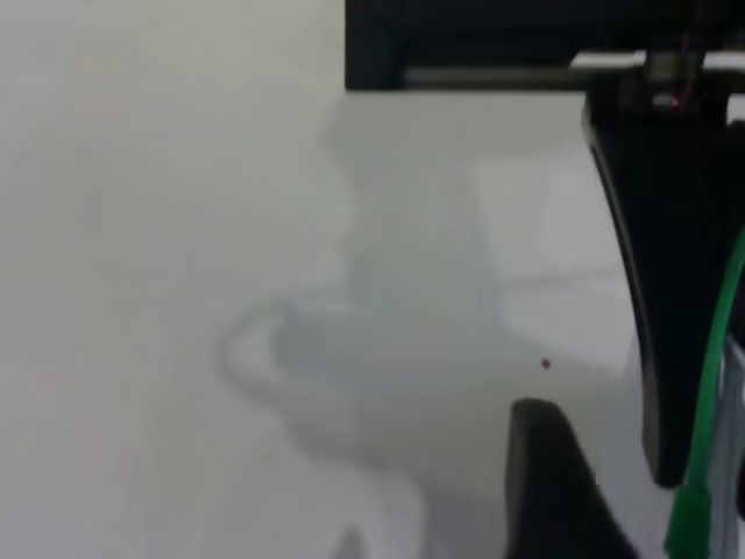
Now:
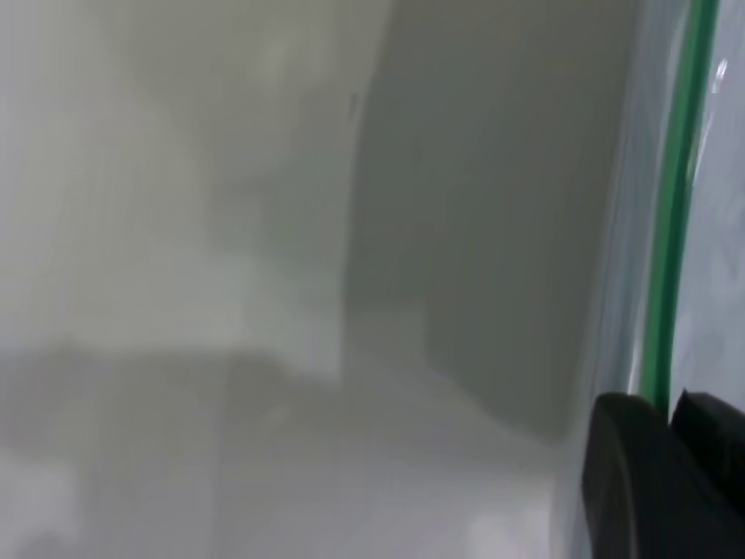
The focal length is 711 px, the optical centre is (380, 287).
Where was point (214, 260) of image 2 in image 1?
out of view
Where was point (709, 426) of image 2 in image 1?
on the gripper
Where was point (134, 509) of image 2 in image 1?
out of view
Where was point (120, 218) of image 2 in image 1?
out of view
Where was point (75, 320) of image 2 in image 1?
out of view
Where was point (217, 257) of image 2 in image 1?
out of view
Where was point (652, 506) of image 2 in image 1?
on the gripper
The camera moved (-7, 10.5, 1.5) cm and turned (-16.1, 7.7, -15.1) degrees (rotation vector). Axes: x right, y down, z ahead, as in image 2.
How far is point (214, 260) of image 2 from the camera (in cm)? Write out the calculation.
Same point in image 1: out of view, so can't triangulate
Depth by eye ≈ 24.6 cm
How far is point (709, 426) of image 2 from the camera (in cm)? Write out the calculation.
Same point in image 1: it moves with the camera, so can't triangulate
Depth by eye ≈ 11.0 cm
